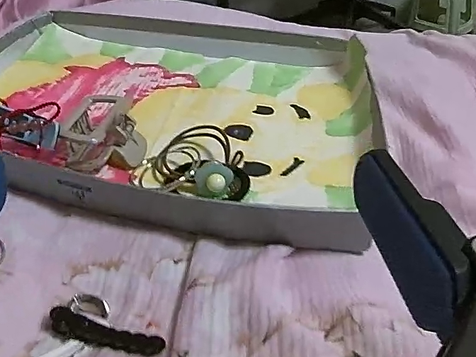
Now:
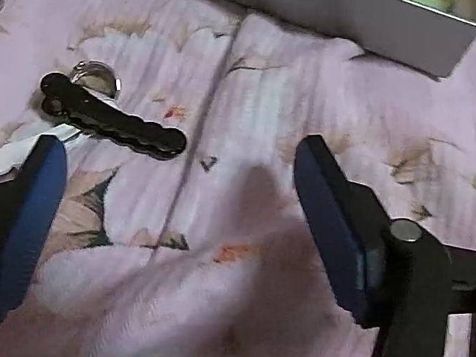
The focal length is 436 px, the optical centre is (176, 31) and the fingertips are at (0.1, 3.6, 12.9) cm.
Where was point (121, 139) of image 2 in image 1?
[116, 347]
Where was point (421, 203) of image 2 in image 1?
[351, 350]
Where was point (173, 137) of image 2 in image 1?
[154, 341]
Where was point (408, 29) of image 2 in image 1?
[328, 229]
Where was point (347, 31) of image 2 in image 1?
[279, 238]
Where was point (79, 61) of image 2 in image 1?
[74, 294]
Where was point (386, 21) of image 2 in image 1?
[306, 227]
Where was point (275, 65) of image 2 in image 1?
[221, 280]
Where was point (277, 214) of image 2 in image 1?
out of view
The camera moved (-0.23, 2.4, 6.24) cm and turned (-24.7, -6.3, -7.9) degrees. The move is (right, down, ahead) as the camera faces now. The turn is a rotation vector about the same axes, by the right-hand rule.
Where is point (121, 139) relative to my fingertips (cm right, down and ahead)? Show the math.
In image 1: (116, 347)
Lens distortion: too large to triangulate
Estimated depth ≈ 14.4 cm
Right of the camera = (x − centre x) × depth ÷ focal length = (121 − 176) × 14.4 ÷ 436 = -1.8 cm
Down from the camera = (y − centre y) × depth ÷ focal length = (139 − 31) × 14.4 ÷ 436 = 3.6 cm
Offset = (right, down, depth) − fingertips = (-1.8, 3.6, 14.4) − (0.1, 3.6, 12.9) = (-1.9, 0.0, 1.5) cm
Between the fingers? maybe
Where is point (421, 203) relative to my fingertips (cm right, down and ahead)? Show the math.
In image 1: (351, 350)
Lens distortion: too large to triangulate
Estimated depth ≈ 11.9 cm
Right of the camera ≈ 8.1 cm
Down from the camera ≈ 5.7 cm
Offset = (right, down, depth) − fingertips = (8.1, 5.7, 11.9) − (0.1, 3.6, 12.9) = (8.0, 2.1, -1.0) cm
Between the fingers? no
